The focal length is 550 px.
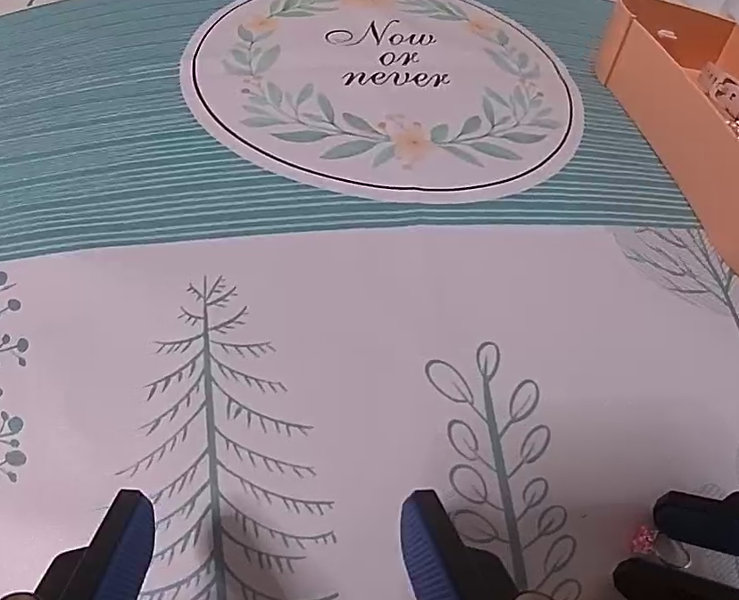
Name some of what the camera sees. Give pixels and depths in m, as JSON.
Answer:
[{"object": "tree-print bedspread", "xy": [294, 344], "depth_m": 0.171}]

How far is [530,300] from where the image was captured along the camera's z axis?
191 mm

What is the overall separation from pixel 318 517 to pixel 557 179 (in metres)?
0.171

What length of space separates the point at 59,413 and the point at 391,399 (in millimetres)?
105

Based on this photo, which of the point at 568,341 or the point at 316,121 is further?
the point at 316,121

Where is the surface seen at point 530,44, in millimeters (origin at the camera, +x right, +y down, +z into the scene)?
(100, -152, 292)

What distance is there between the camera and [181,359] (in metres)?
0.164

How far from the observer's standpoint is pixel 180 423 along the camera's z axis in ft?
0.503

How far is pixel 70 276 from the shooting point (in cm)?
17.5

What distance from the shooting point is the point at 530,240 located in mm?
206

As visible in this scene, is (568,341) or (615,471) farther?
(568,341)

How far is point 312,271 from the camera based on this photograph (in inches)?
7.37

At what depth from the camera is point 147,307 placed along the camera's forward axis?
0.564 ft

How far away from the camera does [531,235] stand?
0.208 m

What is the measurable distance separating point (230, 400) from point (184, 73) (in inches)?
6.80

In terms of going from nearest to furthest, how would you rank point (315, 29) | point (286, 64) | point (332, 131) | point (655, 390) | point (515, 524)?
point (515, 524) < point (655, 390) < point (332, 131) < point (286, 64) < point (315, 29)

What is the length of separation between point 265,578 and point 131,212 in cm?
14.1

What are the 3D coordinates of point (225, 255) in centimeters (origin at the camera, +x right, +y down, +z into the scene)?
(-5.0, -1.6, 18.7)
